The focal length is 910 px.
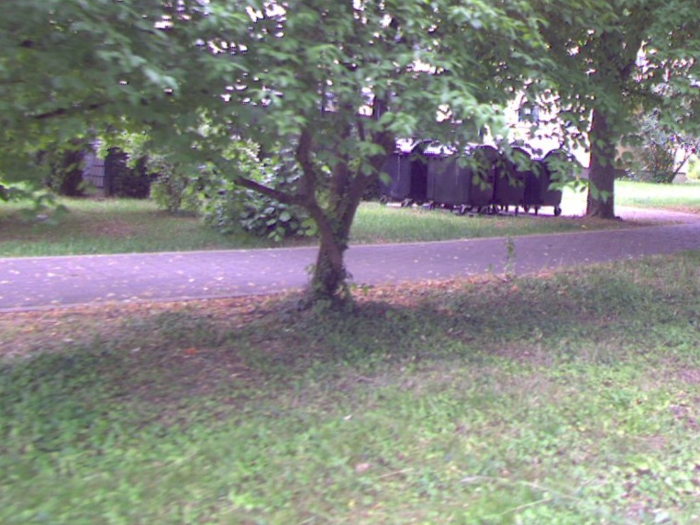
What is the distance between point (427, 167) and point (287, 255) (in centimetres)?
915

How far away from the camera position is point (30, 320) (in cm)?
653

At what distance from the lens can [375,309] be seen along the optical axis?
7.16 meters

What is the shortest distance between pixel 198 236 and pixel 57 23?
8.72 m

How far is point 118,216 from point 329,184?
8.42 m

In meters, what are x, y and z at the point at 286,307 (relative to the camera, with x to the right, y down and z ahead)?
(-0.47, 0.32, 6.98)

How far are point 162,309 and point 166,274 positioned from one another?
5.83 ft

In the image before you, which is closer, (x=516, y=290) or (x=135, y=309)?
(x=135, y=309)

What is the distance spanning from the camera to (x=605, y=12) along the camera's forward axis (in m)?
5.25

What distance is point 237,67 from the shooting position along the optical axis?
3.72 m

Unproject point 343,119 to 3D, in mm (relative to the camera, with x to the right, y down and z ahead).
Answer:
(-30, -690, 4538)

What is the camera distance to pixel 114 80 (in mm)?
3288

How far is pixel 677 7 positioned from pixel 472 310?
2.90 meters

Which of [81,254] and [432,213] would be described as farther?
[432,213]

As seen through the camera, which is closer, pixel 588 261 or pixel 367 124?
pixel 367 124

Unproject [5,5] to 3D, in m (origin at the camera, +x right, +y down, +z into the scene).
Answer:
(-1.11, -0.80, 2.94)

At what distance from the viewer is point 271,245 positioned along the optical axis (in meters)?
11.0

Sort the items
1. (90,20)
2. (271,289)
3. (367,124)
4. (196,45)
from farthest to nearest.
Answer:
1. (271,289)
2. (367,124)
3. (196,45)
4. (90,20)

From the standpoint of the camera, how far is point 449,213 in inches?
665

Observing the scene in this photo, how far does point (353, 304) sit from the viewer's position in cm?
713

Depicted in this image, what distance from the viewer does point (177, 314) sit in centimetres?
674

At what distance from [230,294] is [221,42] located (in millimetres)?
4250

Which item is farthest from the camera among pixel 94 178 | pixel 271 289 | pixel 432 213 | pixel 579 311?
pixel 432 213
